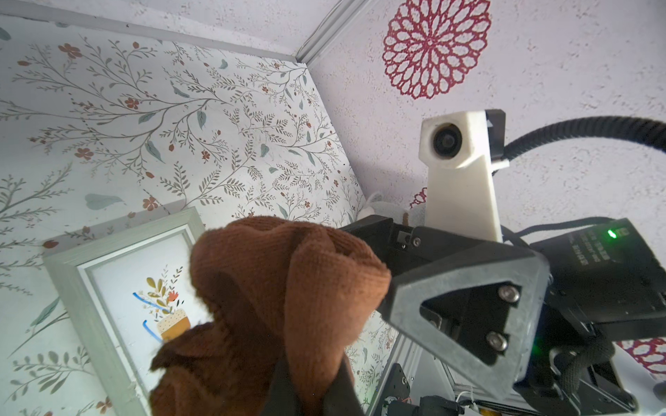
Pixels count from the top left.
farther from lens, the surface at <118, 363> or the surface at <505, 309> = The surface at <118, 363>
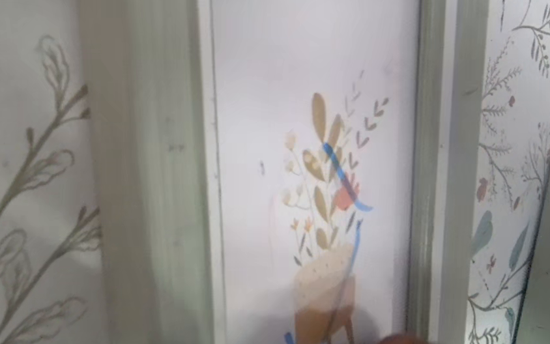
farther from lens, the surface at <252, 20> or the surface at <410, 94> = The surface at <410, 94>
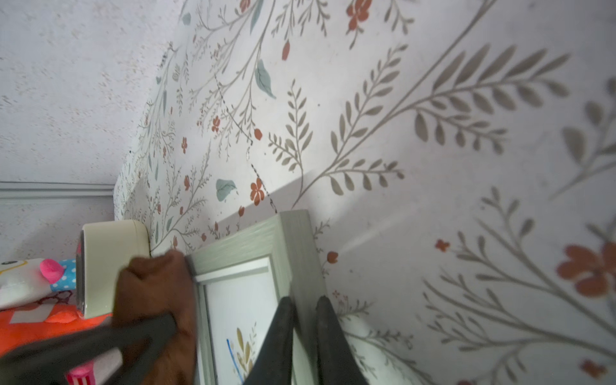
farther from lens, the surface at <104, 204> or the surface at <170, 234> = The surface at <104, 204>
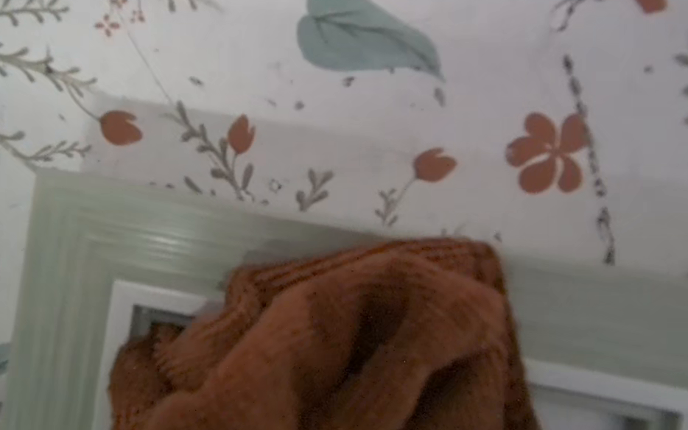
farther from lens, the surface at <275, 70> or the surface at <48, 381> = The surface at <275, 70>
